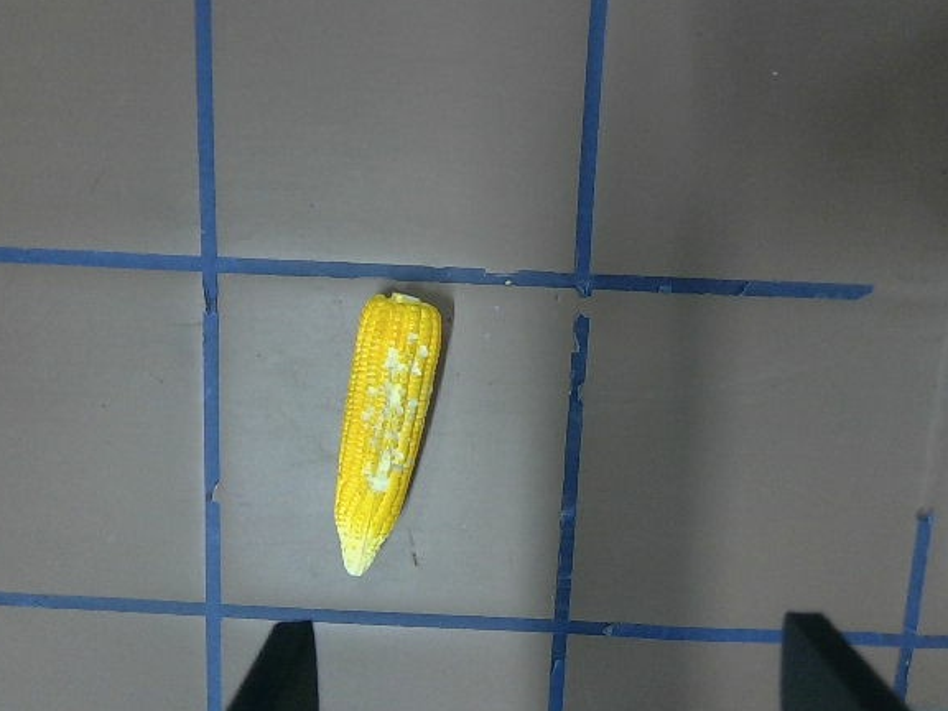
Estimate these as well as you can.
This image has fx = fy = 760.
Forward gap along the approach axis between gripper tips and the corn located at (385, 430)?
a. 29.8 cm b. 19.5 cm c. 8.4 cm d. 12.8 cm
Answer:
a
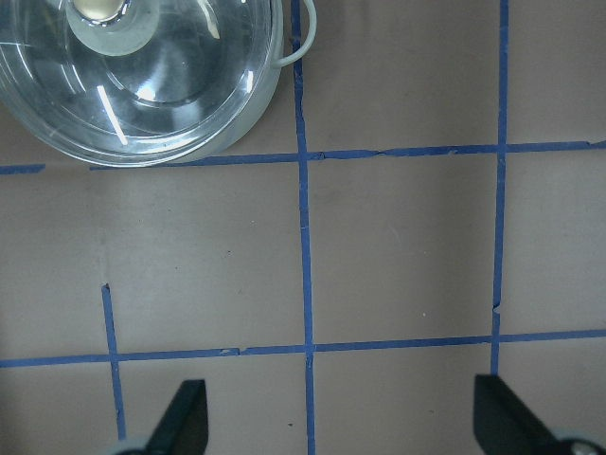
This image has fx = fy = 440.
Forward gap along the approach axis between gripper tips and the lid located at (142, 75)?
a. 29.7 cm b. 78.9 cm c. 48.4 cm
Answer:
a
